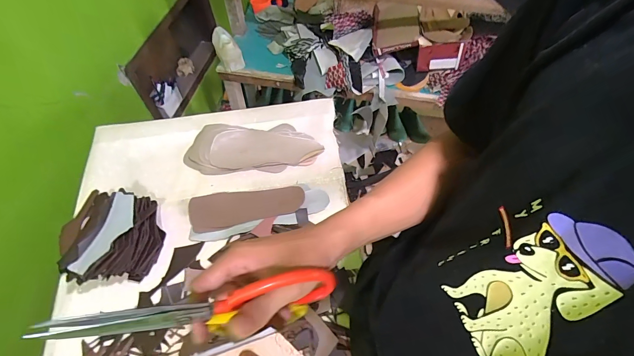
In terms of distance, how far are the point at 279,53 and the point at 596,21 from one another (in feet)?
3.379

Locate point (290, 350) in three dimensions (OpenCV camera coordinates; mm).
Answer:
(-21, 137, 261)

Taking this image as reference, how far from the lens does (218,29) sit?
1.078 meters

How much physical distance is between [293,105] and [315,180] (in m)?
0.226

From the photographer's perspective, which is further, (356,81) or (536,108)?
(356,81)

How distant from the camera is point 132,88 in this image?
3.919 ft

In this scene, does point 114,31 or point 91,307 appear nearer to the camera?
point 91,307

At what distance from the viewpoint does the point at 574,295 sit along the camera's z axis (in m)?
0.191

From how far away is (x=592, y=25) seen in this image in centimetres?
20.1

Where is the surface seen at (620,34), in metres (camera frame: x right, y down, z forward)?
(0.174, -0.083, 0.188)

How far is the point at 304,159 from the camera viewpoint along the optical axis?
2.559 feet

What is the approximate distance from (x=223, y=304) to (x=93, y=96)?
3.400 feet

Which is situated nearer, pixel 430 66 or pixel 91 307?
pixel 91 307

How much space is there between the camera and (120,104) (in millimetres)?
1130

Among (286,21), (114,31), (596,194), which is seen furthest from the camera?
(114,31)

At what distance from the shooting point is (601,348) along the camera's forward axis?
171mm

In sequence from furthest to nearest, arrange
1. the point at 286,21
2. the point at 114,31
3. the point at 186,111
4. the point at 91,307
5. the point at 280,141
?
the point at 186,111, the point at 114,31, the point at 286,21, the point at 280,141, the point at 91,307

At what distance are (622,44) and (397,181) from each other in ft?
0.702

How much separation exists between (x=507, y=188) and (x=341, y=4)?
43.67 inches

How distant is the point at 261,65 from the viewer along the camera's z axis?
1.100 meters

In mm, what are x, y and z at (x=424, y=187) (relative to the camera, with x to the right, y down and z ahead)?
(119, 11, 364)

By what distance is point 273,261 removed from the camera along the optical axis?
0.284 meters

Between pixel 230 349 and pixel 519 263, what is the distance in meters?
0.218
